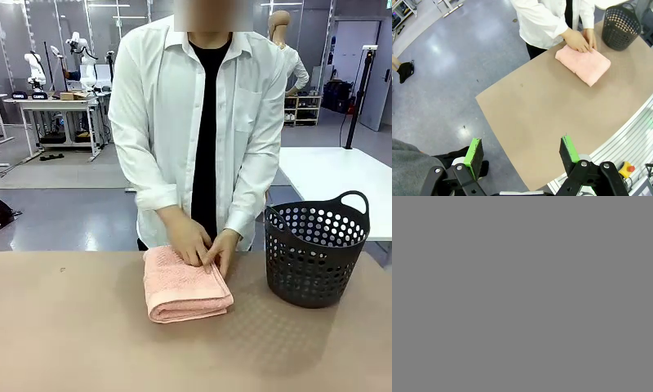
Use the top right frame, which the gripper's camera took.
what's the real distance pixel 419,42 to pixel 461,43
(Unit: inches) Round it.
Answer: Just about 49 inches.
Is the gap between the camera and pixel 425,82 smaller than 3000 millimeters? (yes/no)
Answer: yes
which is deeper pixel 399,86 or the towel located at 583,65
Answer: Farther: pixel 399,86
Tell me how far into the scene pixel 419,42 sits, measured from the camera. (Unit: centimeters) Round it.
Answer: Maybe 241 centimeters.
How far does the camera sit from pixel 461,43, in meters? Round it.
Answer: 2.13 meters, roughly.
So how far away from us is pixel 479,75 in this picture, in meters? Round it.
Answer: Depth: 1.89 meters.
